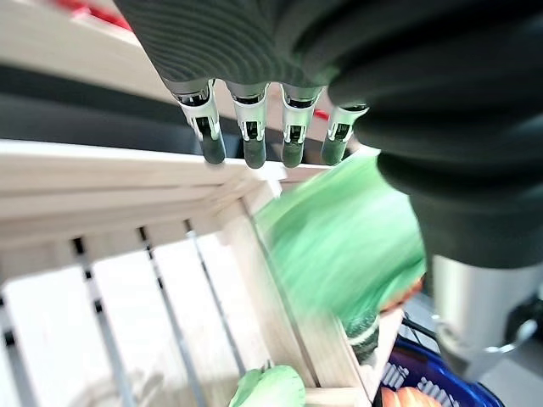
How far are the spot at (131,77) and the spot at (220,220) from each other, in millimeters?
280

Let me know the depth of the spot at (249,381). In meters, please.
0.360

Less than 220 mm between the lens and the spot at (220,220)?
no

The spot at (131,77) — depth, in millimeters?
248

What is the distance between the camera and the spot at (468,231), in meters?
0.066

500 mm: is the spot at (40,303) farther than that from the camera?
no

